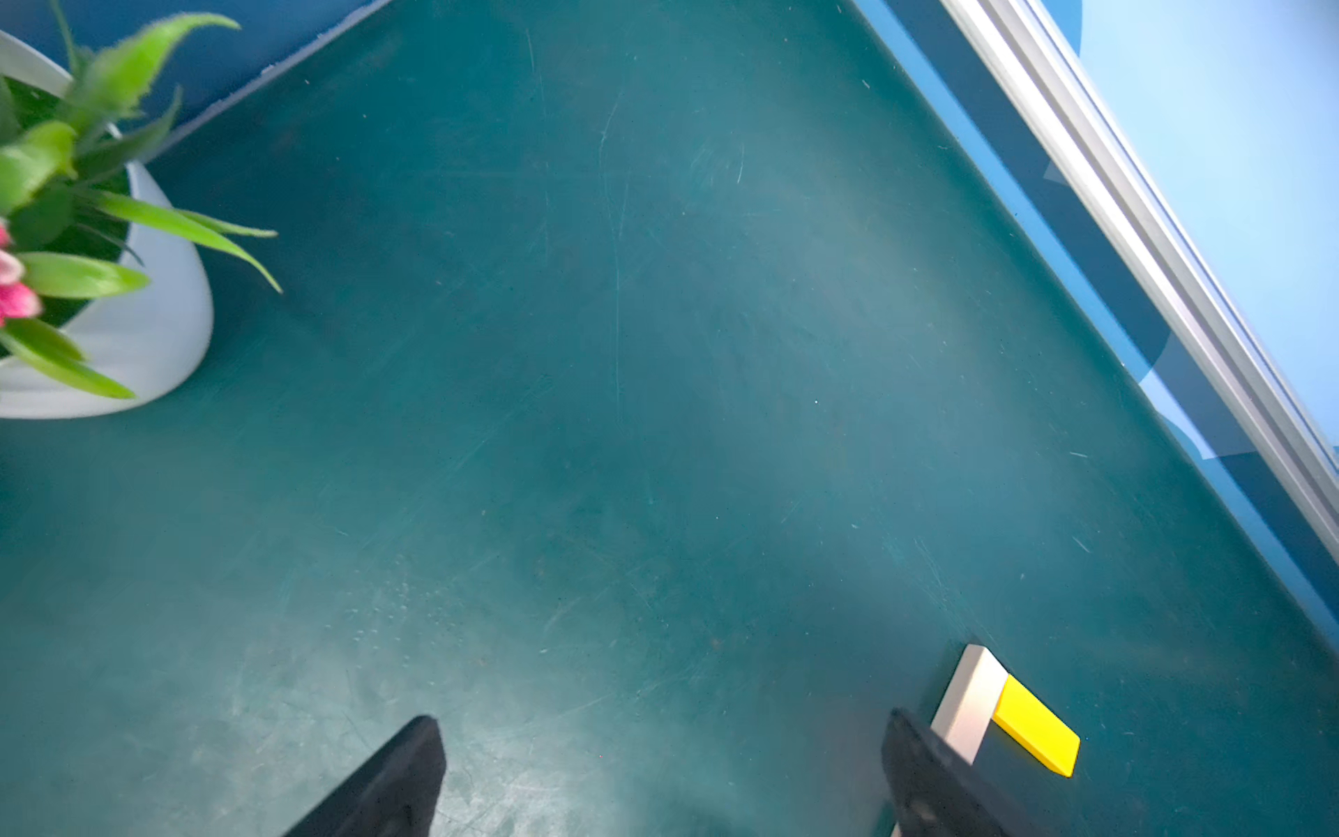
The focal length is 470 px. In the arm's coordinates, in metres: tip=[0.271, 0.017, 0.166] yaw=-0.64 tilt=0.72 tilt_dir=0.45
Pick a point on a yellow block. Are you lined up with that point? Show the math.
Yellow block: at (1025, 719)
Spot straight below the gripper: (548, 588)
Error right in the image ≈ 0.330 m
Error up in the image ≈ -0.102 m
Image right, in the arm's axes = (cos(yaw), sin(yaw)) = (cos(-0.64), sin(-0.64)) = (0.802, -0.597)
Image up, in the arm's axes = (-sin(yaw), cos(yaw)) = (0.597, 0.802)
Move = error right × image right + error up × image up = 0.330 × (0.802, -0.597) + (-0.102) × (0.597, 0.802) = (0.204, -0.279) m
Target = tip + move = (0.271, 0.017) + (0.204, -0.279) = (0.475, -0.262) m
Length of the move = √(0.204² + (-0.279)²) = 0.346 m
Lined up (within 0.02 m)? 0.346 ≥ 0.02, so no
